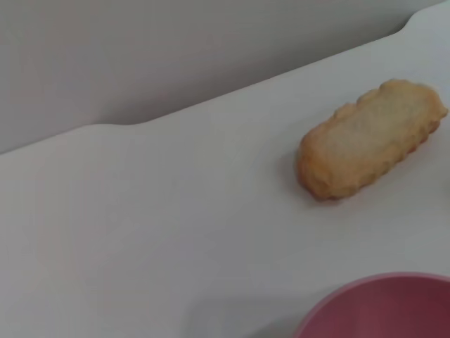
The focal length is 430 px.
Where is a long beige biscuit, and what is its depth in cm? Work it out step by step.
Pixel: (369, 137)
Edge pixels: (342, 105), (392, 168)
Size in pixels = √((392 - 342)² + (168 - 105)²) = 80 px
True size ≈ 6.6 cm
Depth = focal length · true size / size in pixels = 430 · 6.6 / 80 = 35.5 cm
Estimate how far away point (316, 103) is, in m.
0.425
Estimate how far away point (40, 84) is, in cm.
37.6
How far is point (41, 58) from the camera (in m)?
0.360
